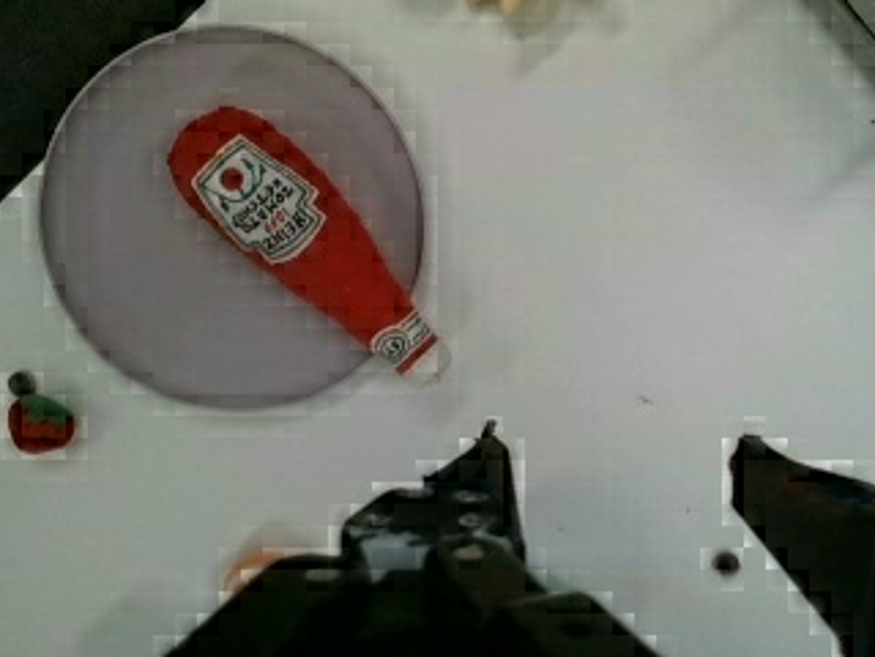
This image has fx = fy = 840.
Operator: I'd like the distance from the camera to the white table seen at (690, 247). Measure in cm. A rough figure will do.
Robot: 54 centimetres
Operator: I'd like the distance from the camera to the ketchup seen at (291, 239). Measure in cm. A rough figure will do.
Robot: 50 centimetres
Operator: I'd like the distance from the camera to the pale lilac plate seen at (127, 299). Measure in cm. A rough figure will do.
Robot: 53 centimetres
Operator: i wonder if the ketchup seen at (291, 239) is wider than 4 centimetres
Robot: yes
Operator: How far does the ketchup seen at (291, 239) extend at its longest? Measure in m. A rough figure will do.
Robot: 0.21 metres
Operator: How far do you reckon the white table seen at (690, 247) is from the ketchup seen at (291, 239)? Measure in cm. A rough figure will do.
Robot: 25 centimetres
